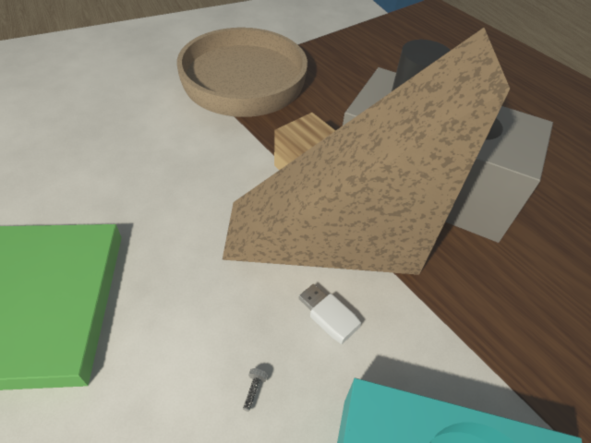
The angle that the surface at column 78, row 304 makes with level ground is 0°.
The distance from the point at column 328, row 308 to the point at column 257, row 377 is 2 inches.
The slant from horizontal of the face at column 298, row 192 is 48°.
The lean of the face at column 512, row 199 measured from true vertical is 0°.
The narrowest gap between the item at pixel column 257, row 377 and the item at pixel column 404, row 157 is 3 inches.
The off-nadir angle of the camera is 39°.
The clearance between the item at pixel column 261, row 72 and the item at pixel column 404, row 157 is 4 inches.
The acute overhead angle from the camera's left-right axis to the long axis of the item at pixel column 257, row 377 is 74°.
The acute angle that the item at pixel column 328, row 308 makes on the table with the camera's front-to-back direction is 47°.
